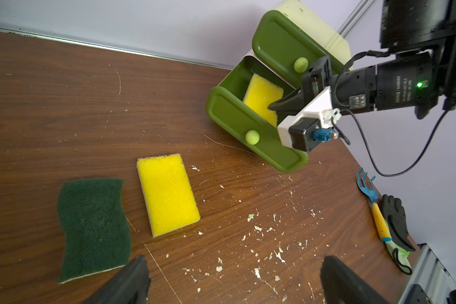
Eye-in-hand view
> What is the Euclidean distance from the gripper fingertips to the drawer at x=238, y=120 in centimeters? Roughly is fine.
24
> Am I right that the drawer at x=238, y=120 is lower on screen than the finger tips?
no
